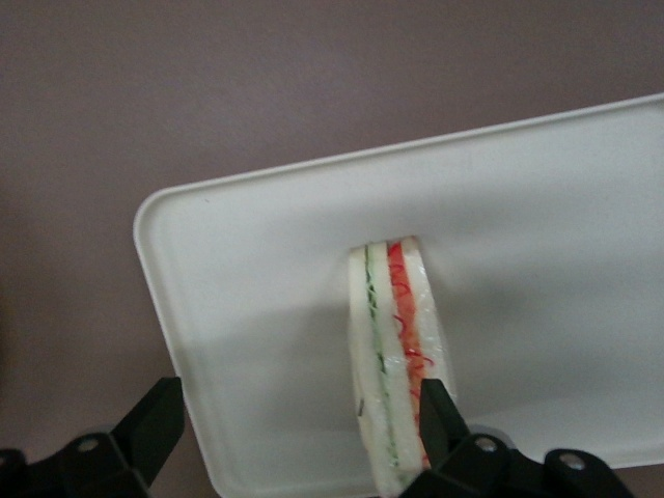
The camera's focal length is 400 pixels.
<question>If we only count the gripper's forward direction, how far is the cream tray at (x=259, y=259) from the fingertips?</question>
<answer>12.9cm</answer>
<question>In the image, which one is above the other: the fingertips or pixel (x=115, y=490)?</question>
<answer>The fingertips</answer>
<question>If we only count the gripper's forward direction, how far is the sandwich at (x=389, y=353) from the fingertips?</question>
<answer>7.4cm</answer>
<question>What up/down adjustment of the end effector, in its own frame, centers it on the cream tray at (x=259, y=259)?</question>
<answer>Up by 2.8cm</answer>
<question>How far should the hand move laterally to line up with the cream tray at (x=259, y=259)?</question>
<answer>Left by 4.0cm</answer>
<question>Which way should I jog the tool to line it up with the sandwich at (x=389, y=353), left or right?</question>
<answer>Right</answer>
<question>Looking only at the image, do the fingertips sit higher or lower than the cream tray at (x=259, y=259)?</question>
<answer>Lower</answer>
